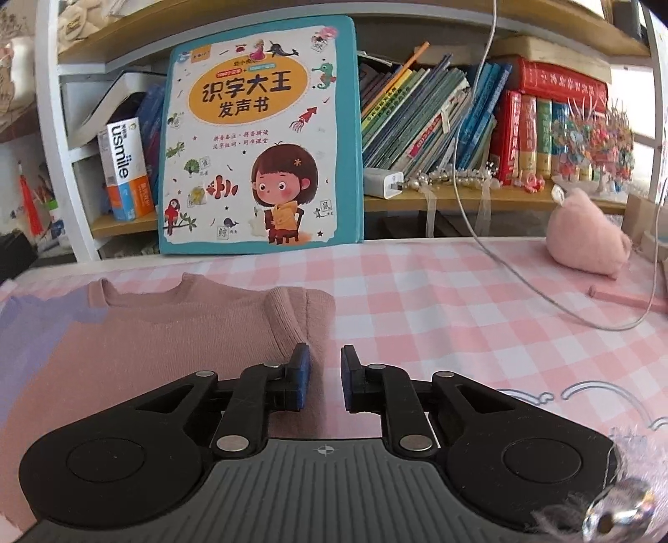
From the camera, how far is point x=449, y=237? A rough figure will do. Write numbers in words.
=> fourteen inches
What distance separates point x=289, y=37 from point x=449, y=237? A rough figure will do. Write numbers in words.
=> twelve inches
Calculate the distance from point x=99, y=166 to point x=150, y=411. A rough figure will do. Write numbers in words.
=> twenty-one inches
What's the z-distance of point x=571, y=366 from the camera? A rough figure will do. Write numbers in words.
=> six inches
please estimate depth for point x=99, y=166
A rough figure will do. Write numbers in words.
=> sixteen inches
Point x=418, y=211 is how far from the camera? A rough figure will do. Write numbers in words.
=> fourteen inches
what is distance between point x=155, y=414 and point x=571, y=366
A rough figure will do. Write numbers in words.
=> nine inches
